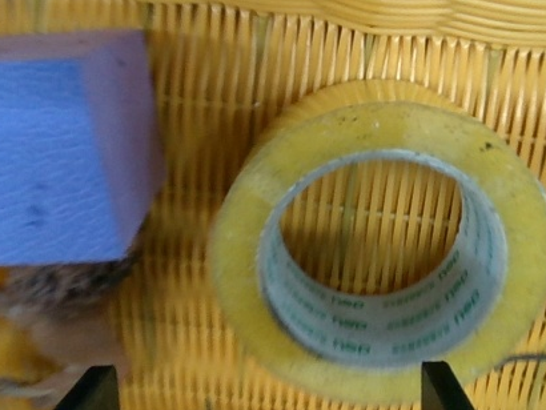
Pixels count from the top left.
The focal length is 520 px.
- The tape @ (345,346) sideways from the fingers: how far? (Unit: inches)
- Right by 1.0 inches.
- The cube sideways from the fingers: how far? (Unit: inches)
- Left by 2.6 inches.
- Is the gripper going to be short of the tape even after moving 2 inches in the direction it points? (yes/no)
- No.
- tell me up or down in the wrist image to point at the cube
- Up.
